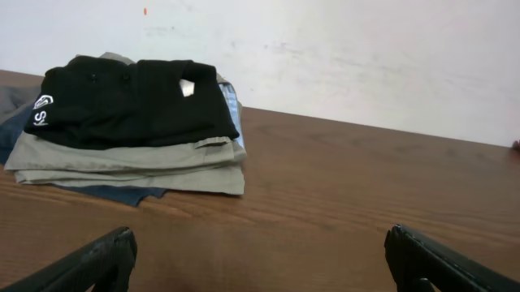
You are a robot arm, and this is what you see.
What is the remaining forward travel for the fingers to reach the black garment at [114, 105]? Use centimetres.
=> around 23.8 centimetres
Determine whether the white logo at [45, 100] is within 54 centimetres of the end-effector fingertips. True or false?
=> true
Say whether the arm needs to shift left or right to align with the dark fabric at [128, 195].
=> left
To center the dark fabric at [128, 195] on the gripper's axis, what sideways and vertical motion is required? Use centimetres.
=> 16.0 centimetres to the left and 12.0 centimetres down
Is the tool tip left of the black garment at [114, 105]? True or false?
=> false
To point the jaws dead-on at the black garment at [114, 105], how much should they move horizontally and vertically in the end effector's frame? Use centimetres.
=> 17.9 centimetres to the left and 2.3 centimetres down
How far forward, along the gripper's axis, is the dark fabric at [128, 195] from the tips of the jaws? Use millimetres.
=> around 187 millimetres
